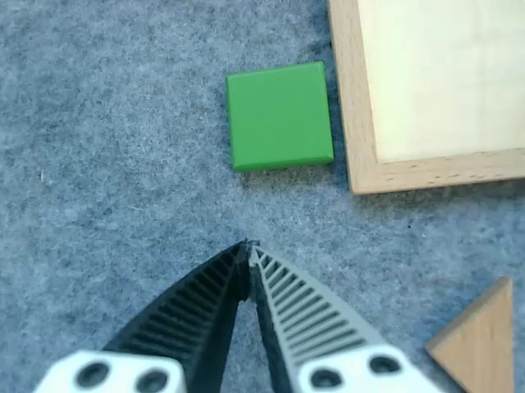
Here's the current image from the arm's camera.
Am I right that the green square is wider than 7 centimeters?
no
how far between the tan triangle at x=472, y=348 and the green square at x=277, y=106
9.7 centimeters
